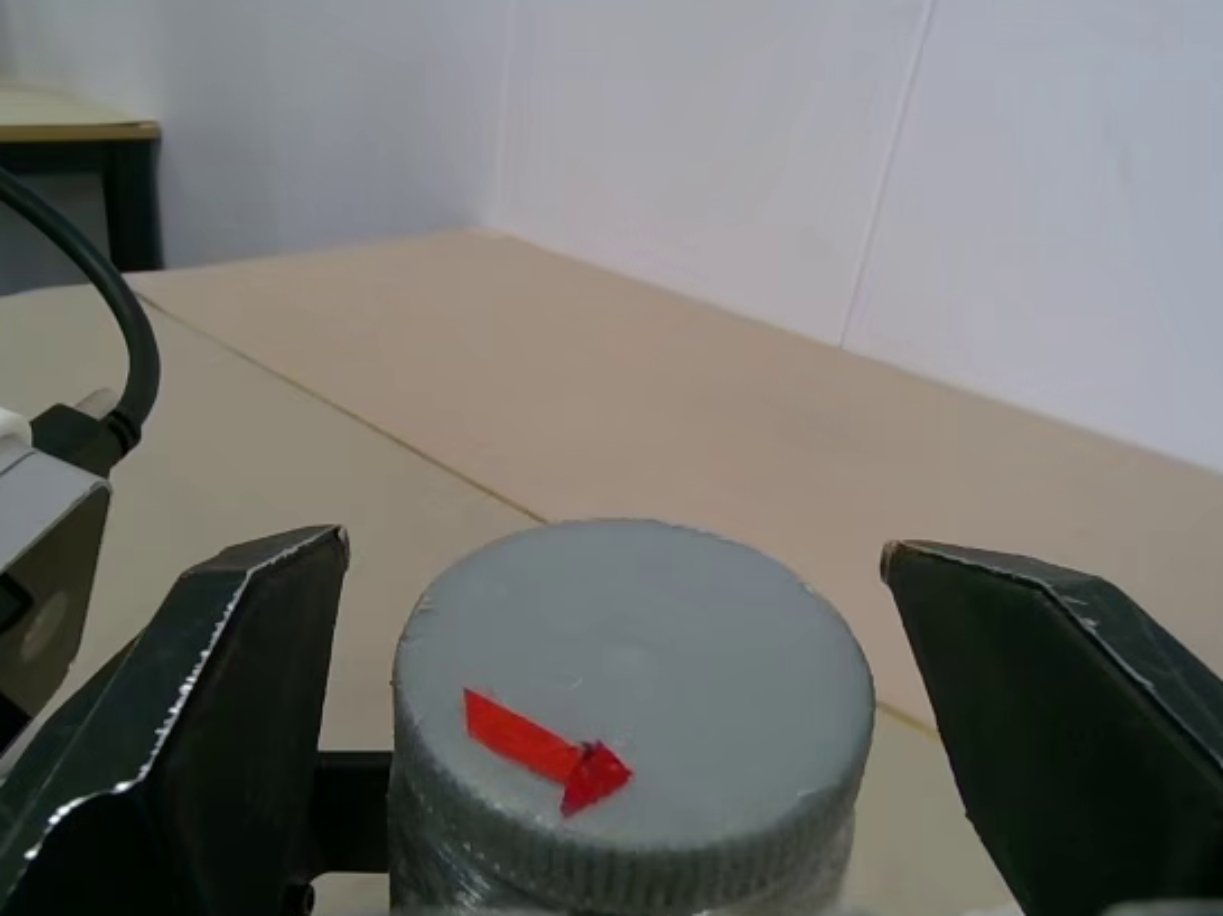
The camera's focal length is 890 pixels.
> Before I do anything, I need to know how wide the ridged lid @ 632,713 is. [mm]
That'd be about 43 mm.
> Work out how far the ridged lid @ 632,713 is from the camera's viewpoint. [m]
Somewhere near 0.077 m.
